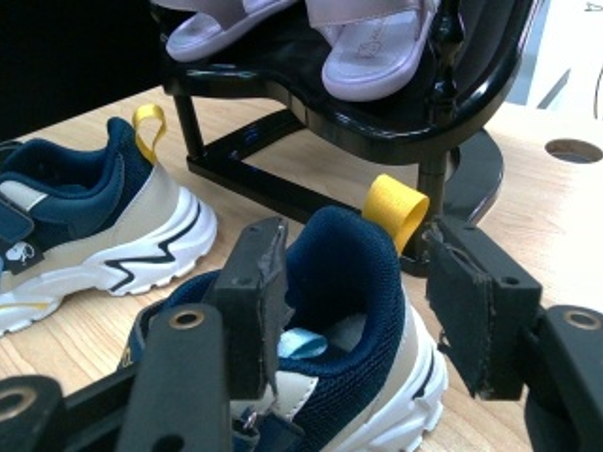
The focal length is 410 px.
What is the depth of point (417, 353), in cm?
17.9
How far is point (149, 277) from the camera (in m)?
0.273
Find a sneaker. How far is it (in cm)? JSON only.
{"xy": [72, 221], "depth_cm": 23.6}
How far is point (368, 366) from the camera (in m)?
0.140
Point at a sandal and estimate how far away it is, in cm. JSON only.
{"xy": [375, 31], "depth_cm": 23.4}
